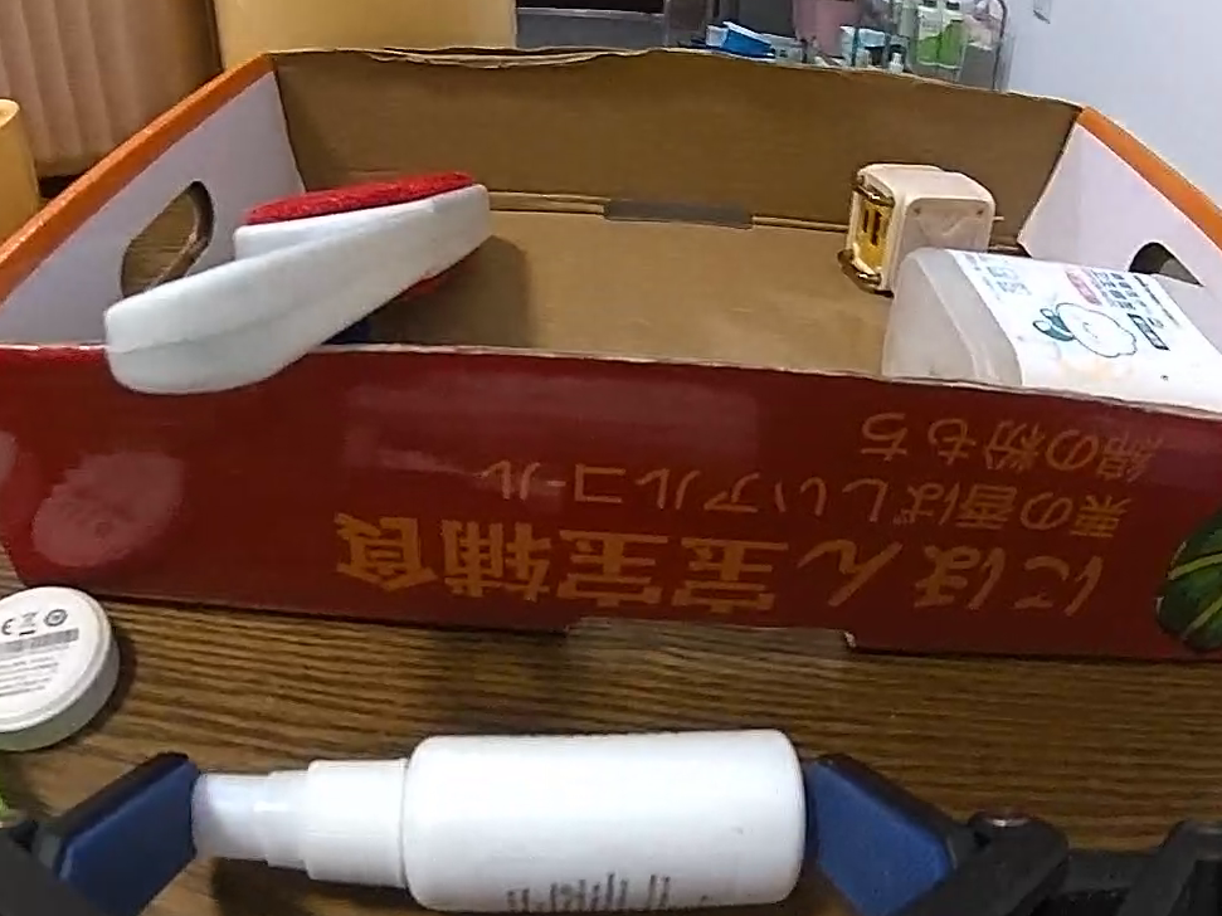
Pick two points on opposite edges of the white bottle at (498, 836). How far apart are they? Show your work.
Actual size ~ 2.8 cm
Edges: (497, 737), (500, 910)
Size in pixels = sqrt((500 - 497)**2 + (910 - 737)**2) = 173 px
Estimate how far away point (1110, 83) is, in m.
1.11
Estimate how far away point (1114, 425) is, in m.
0.14
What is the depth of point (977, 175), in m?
0.32
